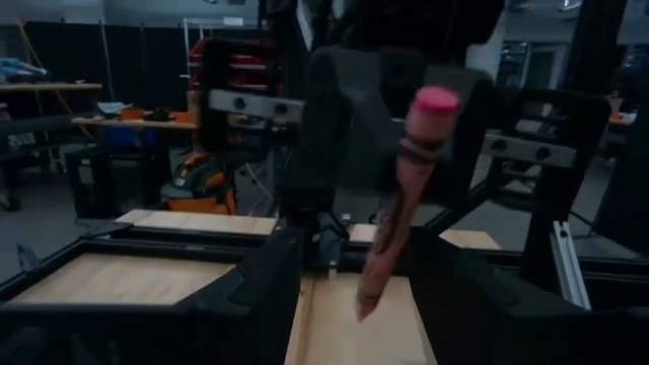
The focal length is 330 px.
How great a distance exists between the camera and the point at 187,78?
13.603 feet

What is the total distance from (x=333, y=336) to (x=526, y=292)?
1.170ft

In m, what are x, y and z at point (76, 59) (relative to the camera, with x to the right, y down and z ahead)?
(-3.119, -1.572, 4.053)

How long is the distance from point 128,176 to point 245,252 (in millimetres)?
2418

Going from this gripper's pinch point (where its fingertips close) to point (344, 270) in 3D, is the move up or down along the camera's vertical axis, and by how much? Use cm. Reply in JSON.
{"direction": "down", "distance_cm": 11.2}

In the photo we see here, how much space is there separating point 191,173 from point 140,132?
1.214m

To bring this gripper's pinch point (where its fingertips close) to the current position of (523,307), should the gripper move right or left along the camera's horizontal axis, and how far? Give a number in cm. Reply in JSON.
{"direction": "right", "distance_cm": 2.5}

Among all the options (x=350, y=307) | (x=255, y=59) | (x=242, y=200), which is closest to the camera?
(x=255, y=59)

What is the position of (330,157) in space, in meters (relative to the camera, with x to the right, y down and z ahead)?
(0.002, -0.012, 0.145)

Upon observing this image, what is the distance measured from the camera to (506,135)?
6.37 inches

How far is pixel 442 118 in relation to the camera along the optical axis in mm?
80

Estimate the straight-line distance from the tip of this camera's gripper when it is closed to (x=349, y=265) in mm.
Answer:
413

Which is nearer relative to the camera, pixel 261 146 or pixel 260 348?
pixel 260 348

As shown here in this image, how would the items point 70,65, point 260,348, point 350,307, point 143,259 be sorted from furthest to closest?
point 70,65, point 143,259, point 350,307, point 260,348

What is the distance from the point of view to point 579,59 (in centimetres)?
39.4

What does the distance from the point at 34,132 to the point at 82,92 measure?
24.63 inches

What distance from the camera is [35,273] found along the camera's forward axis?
0.457 metres

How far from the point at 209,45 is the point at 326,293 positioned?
379 millimetres

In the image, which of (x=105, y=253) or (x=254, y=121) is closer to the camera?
(x=254, y=121)

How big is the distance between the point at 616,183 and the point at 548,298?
3.039 m

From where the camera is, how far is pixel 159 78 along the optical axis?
4.120 metres

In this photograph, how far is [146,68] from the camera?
4.110 metres

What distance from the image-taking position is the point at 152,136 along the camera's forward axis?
2914 mm

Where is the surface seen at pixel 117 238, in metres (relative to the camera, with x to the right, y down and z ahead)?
(-0.365, 0.093, 0.568)

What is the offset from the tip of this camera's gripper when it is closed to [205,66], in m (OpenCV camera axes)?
(-0.068, -0.076, 0.048)

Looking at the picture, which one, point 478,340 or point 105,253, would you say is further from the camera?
point 105,253

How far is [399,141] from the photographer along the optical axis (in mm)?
91
